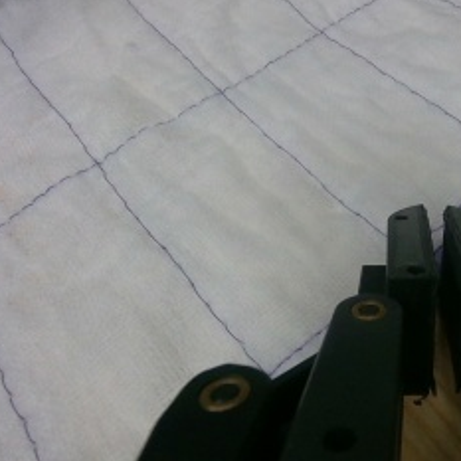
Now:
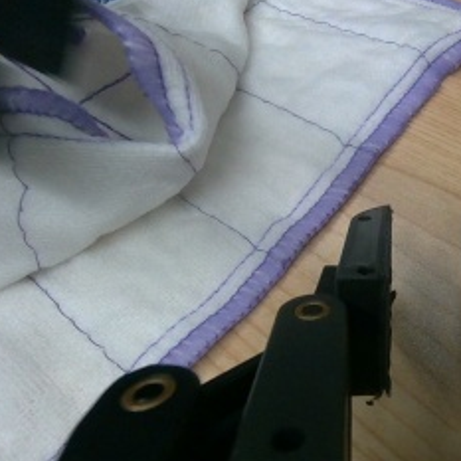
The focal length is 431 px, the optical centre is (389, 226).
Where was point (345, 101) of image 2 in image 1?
out of view
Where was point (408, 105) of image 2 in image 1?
out of view
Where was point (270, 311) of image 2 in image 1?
hidden
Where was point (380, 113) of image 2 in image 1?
out of view
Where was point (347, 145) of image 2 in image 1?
out of view
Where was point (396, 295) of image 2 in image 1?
out of view
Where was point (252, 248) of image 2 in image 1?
hidden
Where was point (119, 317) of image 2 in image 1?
[260, 312]
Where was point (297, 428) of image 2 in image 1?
on the gripper
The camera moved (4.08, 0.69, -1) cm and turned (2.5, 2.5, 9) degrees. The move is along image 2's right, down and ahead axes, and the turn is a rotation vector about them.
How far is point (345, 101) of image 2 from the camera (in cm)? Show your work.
Same point in image 1: out of view, so can't triangulate
Depth ~ 15.5 cm
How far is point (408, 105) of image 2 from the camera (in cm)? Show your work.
Same point in image 1: out of view, so can't triangulate
Depth ~ 15.1 cm
